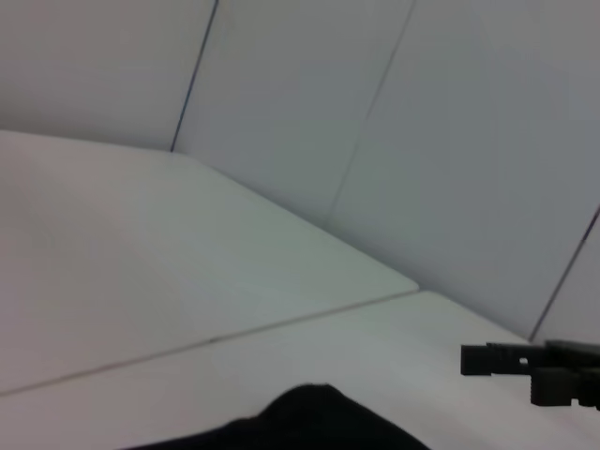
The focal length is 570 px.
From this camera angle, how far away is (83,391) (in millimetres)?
383

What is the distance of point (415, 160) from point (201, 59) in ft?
1.592

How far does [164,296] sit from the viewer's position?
1.795 feet

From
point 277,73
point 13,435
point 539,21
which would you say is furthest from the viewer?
point 277,73

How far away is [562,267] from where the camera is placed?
2.647 ft

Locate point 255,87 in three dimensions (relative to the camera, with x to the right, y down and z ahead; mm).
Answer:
(-71, -263, 1066)

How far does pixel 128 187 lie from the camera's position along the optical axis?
820 mm

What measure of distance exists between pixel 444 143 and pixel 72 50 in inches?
24.24

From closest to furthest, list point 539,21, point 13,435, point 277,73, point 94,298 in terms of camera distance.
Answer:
point 13,435 < point 94,298 < point 539,21 < point 277,73

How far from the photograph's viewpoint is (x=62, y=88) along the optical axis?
953mm

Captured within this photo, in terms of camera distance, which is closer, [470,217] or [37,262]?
[37,262]

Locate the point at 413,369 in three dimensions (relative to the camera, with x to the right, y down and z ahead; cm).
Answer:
(12.4, 14.6, 59.0)

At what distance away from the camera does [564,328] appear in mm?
808

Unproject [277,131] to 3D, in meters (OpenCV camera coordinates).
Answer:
(-0.030, -0.178, 1.047)

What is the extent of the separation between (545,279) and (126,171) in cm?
64.4

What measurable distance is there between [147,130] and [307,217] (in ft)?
1.179

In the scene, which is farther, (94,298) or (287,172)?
(287,172)

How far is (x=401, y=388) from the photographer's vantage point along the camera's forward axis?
543 millimetres

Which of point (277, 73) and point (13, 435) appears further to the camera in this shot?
point (277, 73)

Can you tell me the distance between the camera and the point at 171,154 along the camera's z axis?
1107 mm

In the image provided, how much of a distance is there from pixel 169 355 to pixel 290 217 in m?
0.550

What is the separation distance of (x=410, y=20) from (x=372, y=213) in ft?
1.020

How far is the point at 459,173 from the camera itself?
0.875 metres
